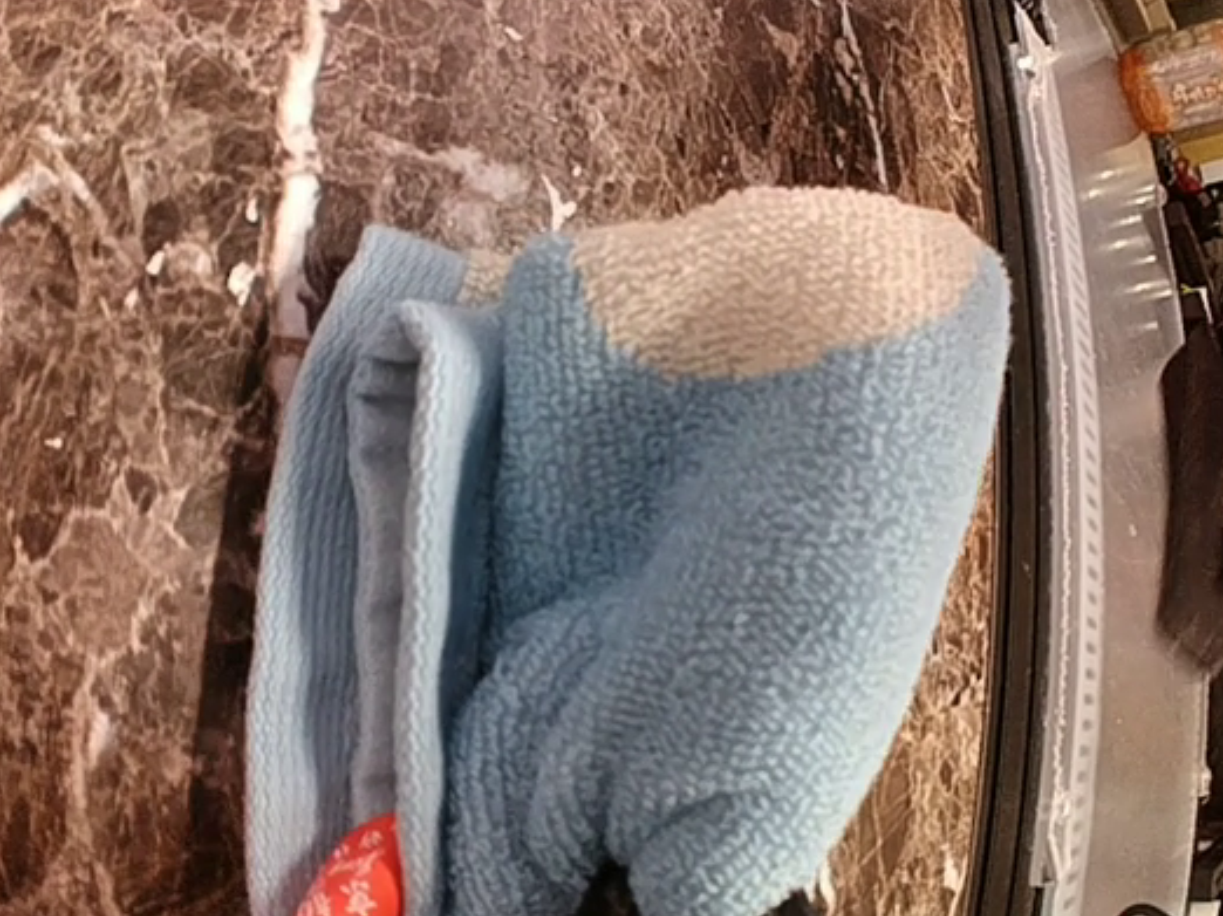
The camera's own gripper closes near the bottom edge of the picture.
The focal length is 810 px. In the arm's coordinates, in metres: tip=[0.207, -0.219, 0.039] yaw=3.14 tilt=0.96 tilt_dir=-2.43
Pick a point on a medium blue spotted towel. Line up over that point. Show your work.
Medium blue spotted towel: pixel (619, 502)
Going straight down, the gripper lands at: (552, 841)
Gap right in the picture ≈ -0.015 m, after correcting for the viewing angle (in raw pixels, the point is right of the landing spot)
Gap up in the picture ≈ 0.049 m
Picture right, in the arm's axes = (cos(yaw), sin(yaw)) = (cos(3.14), sin(3.14)) = (-1.000, 0.002)
Picture up, in the arm's axes = (-sin(yaw), cos(yaw)) = (-0.002, -1.000)
Move = gap right · picture right + gap up · picture up = -0.015 · (-1.000, 0.002) + 0.049 · (-0.002, -1.000) = (0.015, -0.049) m
New position = tip + move = (0.207, -0.219) + (0.015, -0.049) = (0.222, -0.268) m
Distance to move = √(0.015² + (-0.049)²) = 0.051 m
Lined up before the move (within 0.02 m)? 0.051 ≥ 0.02, so no
